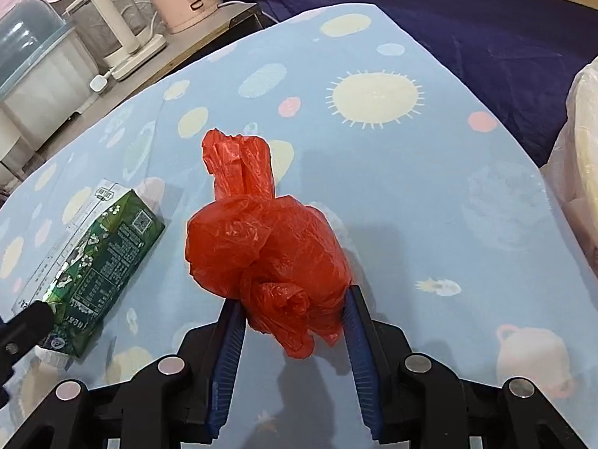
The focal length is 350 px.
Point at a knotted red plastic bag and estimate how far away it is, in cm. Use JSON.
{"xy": [259, 249], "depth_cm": 10.5}
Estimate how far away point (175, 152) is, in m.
0.28
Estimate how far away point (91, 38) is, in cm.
61.4
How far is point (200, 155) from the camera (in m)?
0.27
